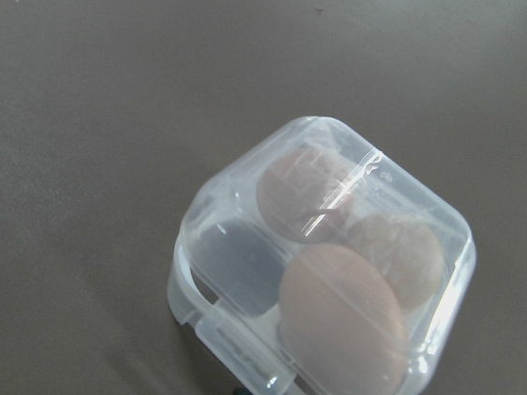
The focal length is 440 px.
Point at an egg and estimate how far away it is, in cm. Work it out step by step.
Position in the image: (342, 331)
Opposite edges: (281, 322), (404, 322)
Apparent size = 404 − 281 = 123 px
Real size ≈ 4.4 cm
Distance = focal length × real size / apparent size = 440 × 4.4 / 123 = 15.7 cm
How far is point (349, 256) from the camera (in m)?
0.155
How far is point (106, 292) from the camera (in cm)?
19.3
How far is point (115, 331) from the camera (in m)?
0.185
